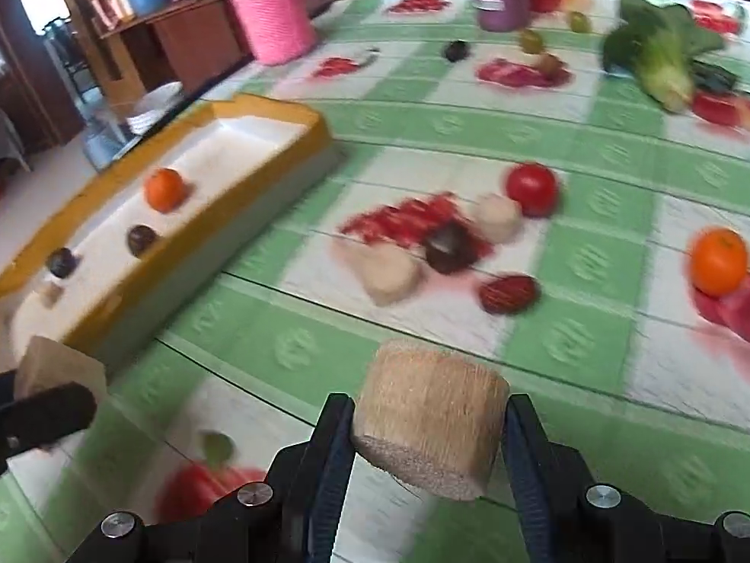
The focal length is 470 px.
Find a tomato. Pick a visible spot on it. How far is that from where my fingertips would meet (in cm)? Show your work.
Where the fingertips would meet: at (426, 414), depth ≈ 12.9 cm
Tomato: at (531, 189), depth ≈ 24.3 cm
Forward = object depth - fingertip depth = 24.3 - 12.9 = 11.4 cm
Right of the fingertips ≈ 5.7 cm
Down from the fingertips ≈ -8.8 cm
Total distance = √(forward² + right² + down²) = √(11.4² + 5.7² + (-8.8)²) = 15.5 cm
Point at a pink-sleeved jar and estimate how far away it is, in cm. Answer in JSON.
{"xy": [272, 6], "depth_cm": 44.3}
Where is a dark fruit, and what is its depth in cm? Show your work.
Location: (450, 247)
Edge pixels: (432, 268), (470, 229)
Apparent size = √((470 - 432)² + (268 - 229)²) = 54 px
Physical size ≈ 2.7 cm
Depth = focal length · physical size / apparent size = 470 · 2.7 / 54 = 23.5 cm
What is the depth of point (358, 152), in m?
0.334
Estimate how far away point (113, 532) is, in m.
0.058
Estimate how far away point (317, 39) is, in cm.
53.8
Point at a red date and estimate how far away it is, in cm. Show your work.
Location: (509, 293)
Edge pixels: (479, 301), (540, 288)
Apparent size = √((540 - 479)² + (301 - 288)²) = 62 px
Physical size ≈ 2.9 cm
Depth = focal length · physical size / apparent size = 470 · 2.9 / 62 = 22.0 cm
